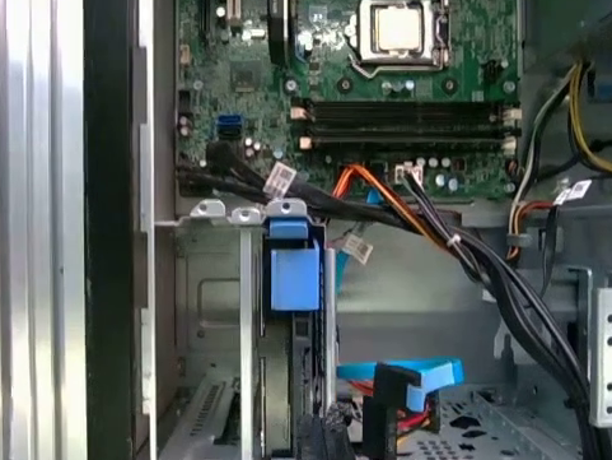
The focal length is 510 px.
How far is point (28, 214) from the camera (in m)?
0.375
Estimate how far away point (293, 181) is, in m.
0.290
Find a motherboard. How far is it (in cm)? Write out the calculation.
Position in the image: (337, 47)
Edges: (178, 64), (518, 64)
Size in pixels = 518 - 178 = 340 px
True size ≈ 24.4 cm
Depth = focal length × true size / size in pixels = 510 × 24.4 / 340 = 36.6 cm
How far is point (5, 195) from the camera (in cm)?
37.5
